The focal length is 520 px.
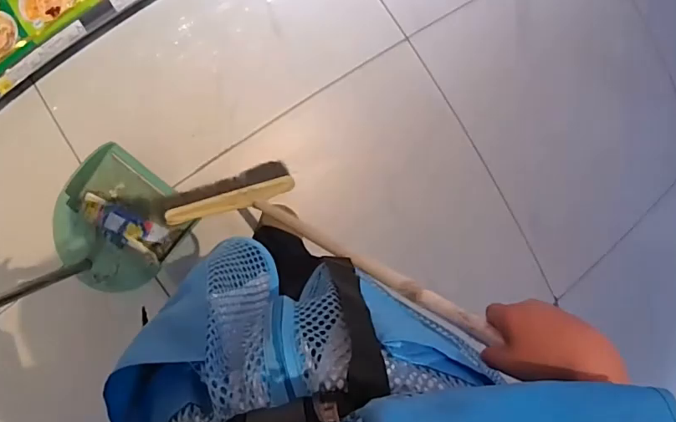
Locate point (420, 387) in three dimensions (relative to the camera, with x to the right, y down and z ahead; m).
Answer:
(0.056, 0.117, 0.326)

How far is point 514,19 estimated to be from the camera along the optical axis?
1245 mm

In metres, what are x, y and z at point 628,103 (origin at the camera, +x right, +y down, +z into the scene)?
(0.868, -0.317, 1.334)

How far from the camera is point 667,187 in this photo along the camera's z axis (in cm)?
135.3

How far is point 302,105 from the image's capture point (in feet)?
3.839

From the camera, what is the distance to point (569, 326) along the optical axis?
1.196 feet

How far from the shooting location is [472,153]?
123.1cm

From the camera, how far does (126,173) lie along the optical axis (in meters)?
1.070

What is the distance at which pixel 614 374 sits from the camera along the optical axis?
32.9cm

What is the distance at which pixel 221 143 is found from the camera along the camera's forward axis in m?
1.142

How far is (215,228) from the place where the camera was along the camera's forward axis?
3.521 feet

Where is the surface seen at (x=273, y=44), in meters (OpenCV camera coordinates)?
(-0.144, -0.382, 1.133)
